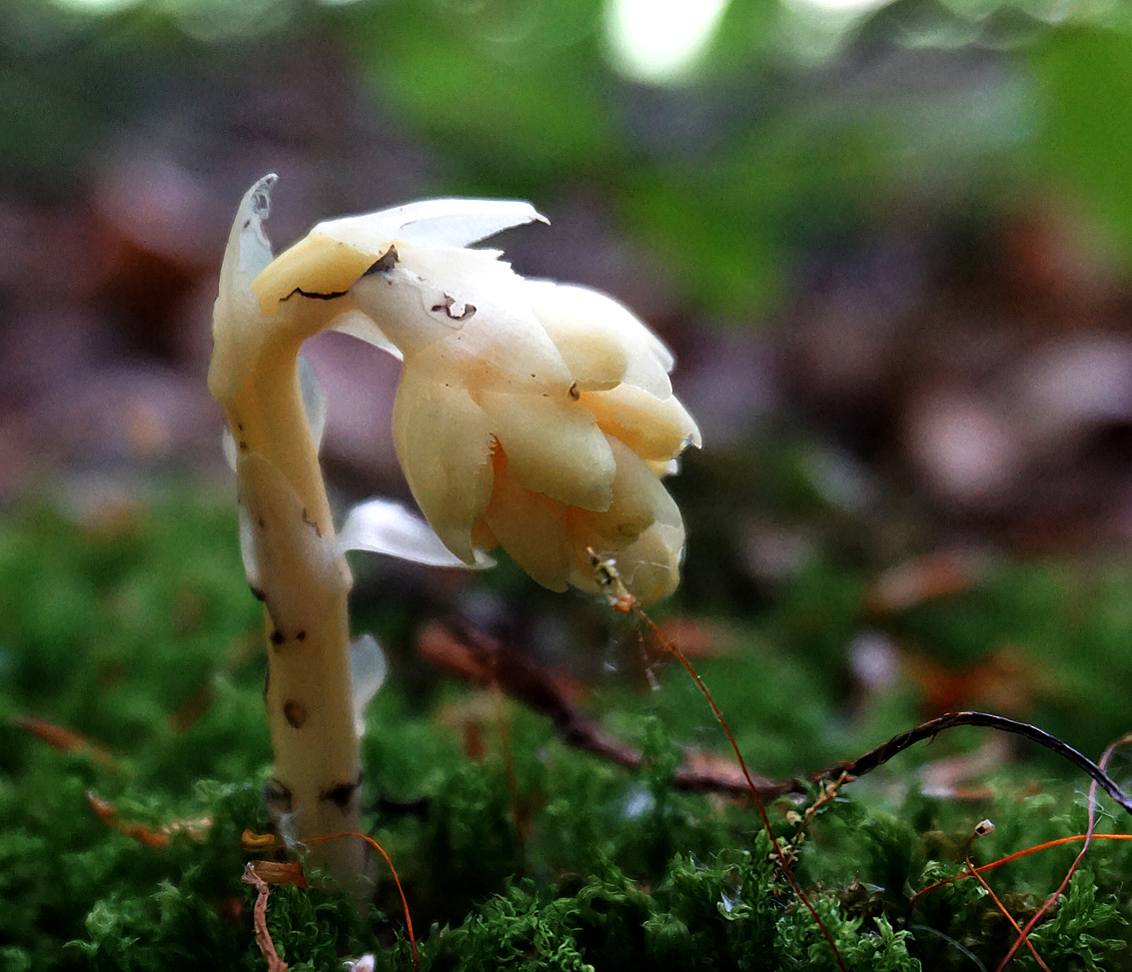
1. What's the biggest dimension of the waxy petal seen at (443, 453)?
1.5 centimeters.
2. Is the breadth of the waxy petal seen at (443, 453) smaller than 2 centimeters? Write 1 for yes and 0 for no.
1
3. How far off is the waxy petal seen at (443, 453) from whoever took this picture?
11.1 centimeters.
